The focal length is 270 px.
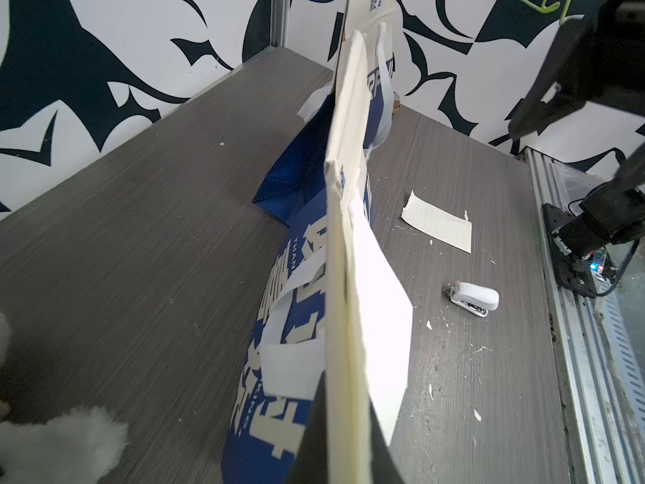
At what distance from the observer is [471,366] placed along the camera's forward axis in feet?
1.133

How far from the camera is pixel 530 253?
1.576 feet

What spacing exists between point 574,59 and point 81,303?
47.9 centimetres

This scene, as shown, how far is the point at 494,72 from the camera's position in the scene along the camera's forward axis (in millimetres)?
614

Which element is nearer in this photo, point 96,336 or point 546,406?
point 96,336

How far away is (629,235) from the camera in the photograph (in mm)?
400

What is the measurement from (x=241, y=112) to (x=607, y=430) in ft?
2.362

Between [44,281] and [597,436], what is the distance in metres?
0.665

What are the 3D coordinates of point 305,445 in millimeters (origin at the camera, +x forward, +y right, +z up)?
(69, -4, -47)

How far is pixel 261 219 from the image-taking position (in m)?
0.399

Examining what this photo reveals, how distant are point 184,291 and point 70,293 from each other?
0.108m

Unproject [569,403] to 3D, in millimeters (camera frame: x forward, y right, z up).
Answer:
(354, 335, -205)

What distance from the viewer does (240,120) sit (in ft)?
1.664

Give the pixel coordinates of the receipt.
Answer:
[381, 335]

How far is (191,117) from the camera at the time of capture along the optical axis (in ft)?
1.580

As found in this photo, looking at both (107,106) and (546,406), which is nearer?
(546,406)

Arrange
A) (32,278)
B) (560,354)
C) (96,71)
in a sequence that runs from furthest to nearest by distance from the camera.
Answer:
(560,354), (96,71), (32,278)

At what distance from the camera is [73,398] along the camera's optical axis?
258 millimetres
